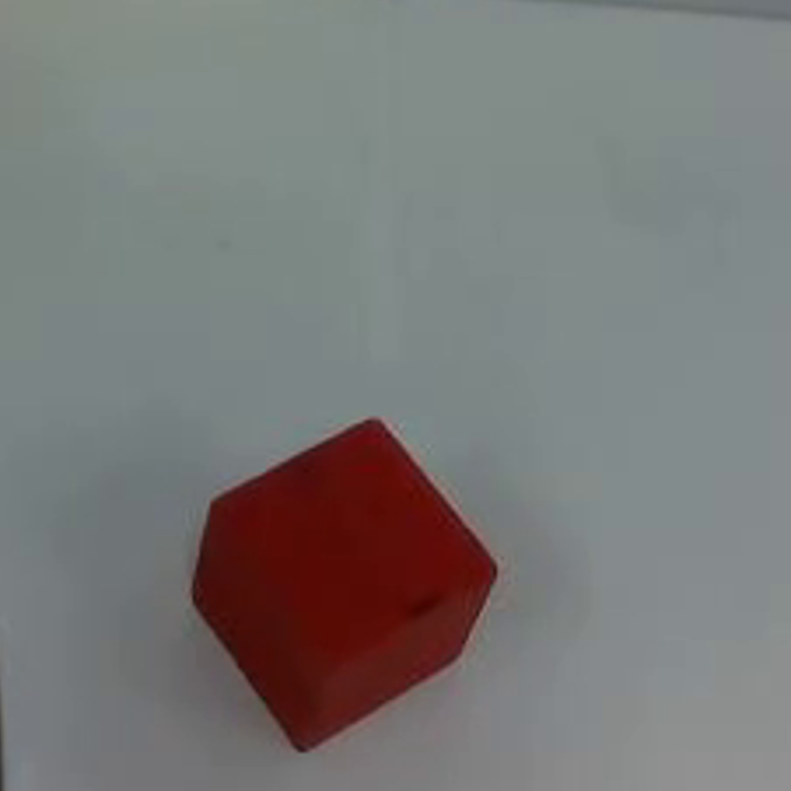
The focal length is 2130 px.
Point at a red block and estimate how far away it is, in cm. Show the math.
Location: (344, 582)
Endpoints: (230, 653), (448, 500)
Span in pixels = sqrt((448 - 230)^2 + (653 - 500)^2) = 266 px
Real span ≈ 6.8 cm
Distance = focal length * real span / span in pixels = 2130 * 6.8 / 266 = 54.5 cm
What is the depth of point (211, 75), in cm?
67.6
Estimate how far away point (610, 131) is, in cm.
67.0
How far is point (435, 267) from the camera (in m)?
0.630
